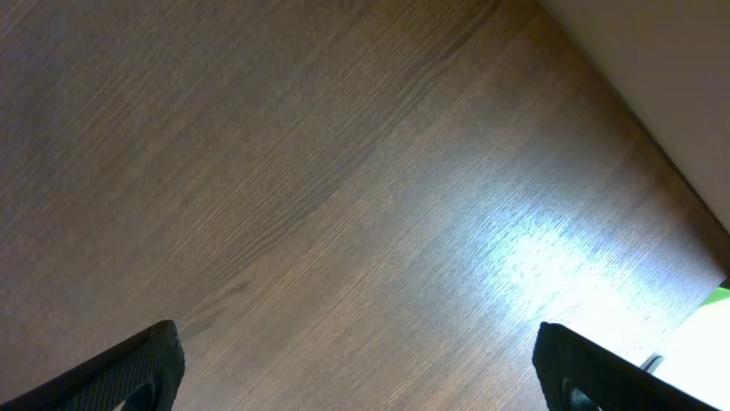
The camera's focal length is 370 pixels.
Between the spot at pixel <274, 265> and the spot at pixel <546, 337>, what's closest to the camera? -> The spot at pixel <546, 337>.
I'm checking: the spot at pixel <533, 338> further than 20 cm from the camera? -> Yes.
The spot at pixel <546, 337> to the spot at pixel <274, 265>, how far, in cm? -> 28.0 cm.
From the spot at pixel <297, 258>, how far is the spot at pixel <188, 187>, in cm? -> 11.3 cm.
The spot at pixel <434, 75> is less than 60 cm from camera, true? -> Yes.
At what distance from the camera does the spot at pixel <297, 258> appear, in cm? -> 34.1 cm.
From this vantage point, how far off is the spot at pixel <188, 187>, in cm? -> 32.2 cm.
How far away does the spot at pixel <613, 94> sit from the point where this was shot, in cm? -> 35.9 cm.
